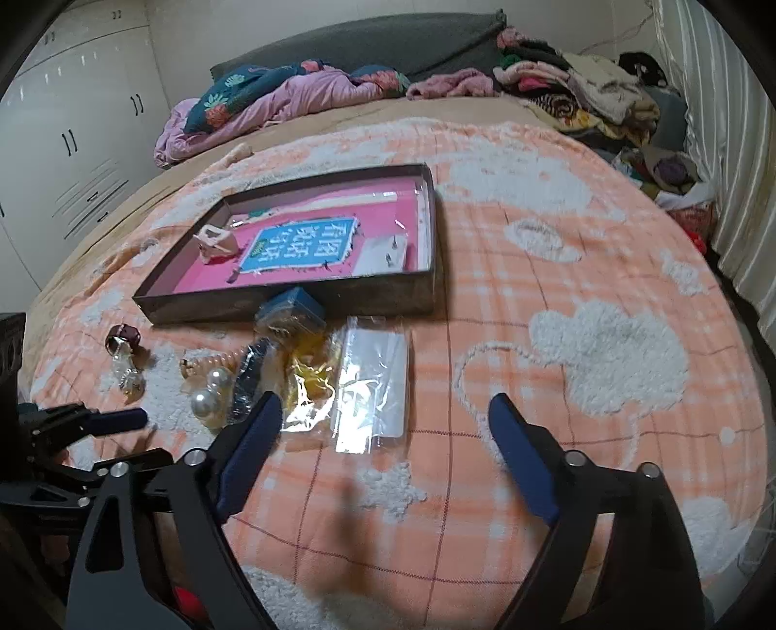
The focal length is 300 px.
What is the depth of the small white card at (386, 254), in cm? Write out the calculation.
Actual span: about 4.1 cm
Edge pixels: (358, 257), (406, 252)
Span in the image = sqrt((406 - 358)^2 + (257 - 252)^2) = 48 px
Distance = focal length * actual span / span in the image = 300 * 4.1 / 48 = 25.6 cm
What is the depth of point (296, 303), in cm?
18.5
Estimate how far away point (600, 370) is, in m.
0.161
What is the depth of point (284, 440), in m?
0.169
